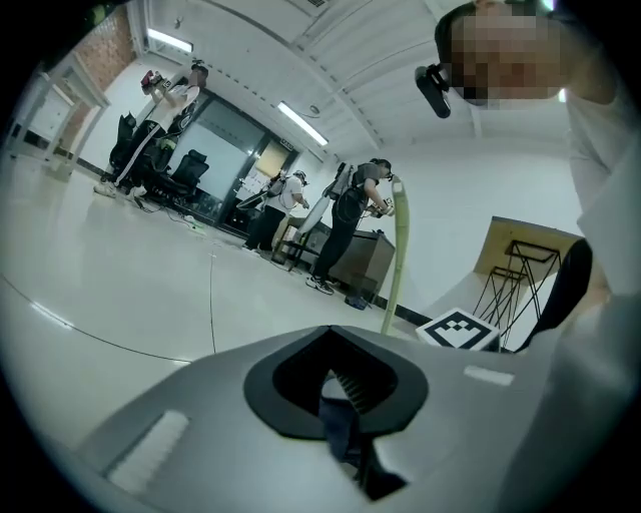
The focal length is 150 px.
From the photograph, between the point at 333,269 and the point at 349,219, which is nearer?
the point at 349,219

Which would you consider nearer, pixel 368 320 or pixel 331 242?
pixel 368 320

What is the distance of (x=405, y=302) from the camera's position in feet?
4.971

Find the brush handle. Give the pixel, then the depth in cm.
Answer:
(398,251), 23.0 cm

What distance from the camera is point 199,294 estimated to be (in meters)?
0.369

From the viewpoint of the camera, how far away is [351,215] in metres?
1.386

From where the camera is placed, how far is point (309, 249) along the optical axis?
245.5 centimetres

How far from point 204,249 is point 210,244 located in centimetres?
26.3

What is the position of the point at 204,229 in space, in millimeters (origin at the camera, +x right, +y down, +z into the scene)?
(-1577, -330, 1689)

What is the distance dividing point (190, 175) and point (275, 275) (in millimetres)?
2305

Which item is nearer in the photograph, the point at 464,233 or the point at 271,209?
the point at 464,233

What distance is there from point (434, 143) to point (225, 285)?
312.1cm

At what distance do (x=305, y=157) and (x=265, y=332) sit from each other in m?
4.075

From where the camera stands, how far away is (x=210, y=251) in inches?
34.34

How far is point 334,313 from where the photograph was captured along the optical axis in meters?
0.816

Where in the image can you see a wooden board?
(521, 251)

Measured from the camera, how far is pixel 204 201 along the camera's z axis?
2.585 m

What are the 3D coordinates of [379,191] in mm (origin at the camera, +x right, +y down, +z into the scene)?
(901, -1032, 2292)

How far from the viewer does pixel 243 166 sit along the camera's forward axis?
9.379 ft
